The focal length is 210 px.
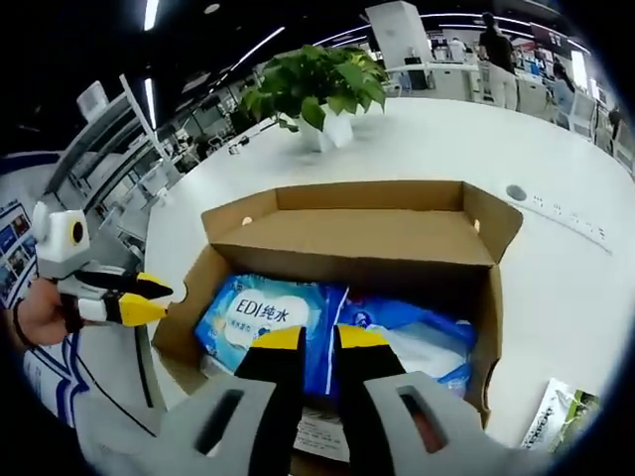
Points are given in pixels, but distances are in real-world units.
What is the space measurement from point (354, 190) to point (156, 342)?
32.0 cm

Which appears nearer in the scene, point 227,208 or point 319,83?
point 227,208

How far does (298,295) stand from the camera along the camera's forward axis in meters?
0.200

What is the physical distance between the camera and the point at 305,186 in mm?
318

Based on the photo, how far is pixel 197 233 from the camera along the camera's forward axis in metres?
0.481

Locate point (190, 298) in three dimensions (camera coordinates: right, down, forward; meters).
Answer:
(-0.152, 0.076, 0.206)

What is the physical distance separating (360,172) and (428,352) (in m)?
0.350

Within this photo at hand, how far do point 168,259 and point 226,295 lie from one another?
369mm

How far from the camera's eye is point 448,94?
1.848 meters

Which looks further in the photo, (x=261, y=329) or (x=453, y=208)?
(x=453, y=208)

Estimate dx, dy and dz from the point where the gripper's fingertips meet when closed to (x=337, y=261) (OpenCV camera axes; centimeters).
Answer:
(0.4, -3.5, 3.2)

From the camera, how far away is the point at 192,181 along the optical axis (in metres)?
0.948

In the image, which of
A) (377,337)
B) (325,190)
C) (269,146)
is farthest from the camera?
(269,146)

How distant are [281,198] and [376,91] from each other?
323mm

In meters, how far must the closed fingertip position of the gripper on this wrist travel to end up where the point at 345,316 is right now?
0.034

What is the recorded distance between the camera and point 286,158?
593 mm

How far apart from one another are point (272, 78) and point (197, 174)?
3.077ft

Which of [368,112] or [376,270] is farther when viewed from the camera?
[368,112]

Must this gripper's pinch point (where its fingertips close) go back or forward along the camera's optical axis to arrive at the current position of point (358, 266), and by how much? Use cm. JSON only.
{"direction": "forward", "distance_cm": 2.6}

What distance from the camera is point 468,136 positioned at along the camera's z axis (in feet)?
1.189

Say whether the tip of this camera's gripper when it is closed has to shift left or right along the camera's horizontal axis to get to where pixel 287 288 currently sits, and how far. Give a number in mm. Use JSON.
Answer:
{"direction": "left", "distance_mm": 43}

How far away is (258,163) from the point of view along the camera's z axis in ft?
2.189

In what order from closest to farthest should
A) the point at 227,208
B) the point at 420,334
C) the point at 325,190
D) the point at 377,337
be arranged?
the point at 377,337 < the point at 420,334 < the point at 227,208 < the point at 325,190

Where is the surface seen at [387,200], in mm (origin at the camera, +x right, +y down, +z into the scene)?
(92, -45, 266)

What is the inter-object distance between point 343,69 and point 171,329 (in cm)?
50.9

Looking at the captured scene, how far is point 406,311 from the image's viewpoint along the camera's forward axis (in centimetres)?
13.3

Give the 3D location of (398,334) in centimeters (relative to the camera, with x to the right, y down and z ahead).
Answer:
(5.5, 6.9, 12.5)
